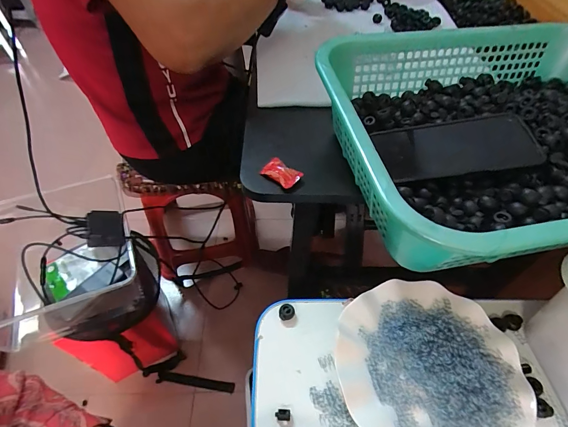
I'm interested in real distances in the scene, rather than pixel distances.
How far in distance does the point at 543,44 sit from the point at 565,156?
8.36 inches

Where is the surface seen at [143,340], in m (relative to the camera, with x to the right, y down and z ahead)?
(-0.376, 0.339, 0.893)

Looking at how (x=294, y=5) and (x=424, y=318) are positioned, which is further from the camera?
(x=294, y=5)

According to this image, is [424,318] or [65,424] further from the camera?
[424,318]

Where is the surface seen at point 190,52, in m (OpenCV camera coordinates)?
(-0.111, -0.191, 0.397)

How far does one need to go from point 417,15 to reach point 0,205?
0.930 m

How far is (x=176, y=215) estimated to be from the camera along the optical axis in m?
1.311

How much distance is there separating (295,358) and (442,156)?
262 mm

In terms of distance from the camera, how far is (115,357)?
3.024ft

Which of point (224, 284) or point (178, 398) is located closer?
point (178, 398)

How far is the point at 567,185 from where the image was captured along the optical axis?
0.998 feet

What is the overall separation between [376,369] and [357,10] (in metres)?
0.651

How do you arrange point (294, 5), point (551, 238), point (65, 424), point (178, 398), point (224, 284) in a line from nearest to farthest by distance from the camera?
1. point (551, 238)
2. point (65, 424)
3. point (294, 5)
4. point (178, 398)
5. point (224, 284)

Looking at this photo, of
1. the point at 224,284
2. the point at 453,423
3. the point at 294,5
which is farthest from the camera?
the point at 224,284

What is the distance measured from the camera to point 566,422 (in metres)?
0.324

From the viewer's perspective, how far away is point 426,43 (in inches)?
16.03

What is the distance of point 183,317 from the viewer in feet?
3.689

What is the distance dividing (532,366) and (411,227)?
0.264 m

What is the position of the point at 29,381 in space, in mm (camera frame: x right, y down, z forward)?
(-234, 154, 306)

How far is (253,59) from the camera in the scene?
540 millimetres

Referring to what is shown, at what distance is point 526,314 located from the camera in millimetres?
387

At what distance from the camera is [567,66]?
440mm

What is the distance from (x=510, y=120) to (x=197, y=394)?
94.9 centimetres
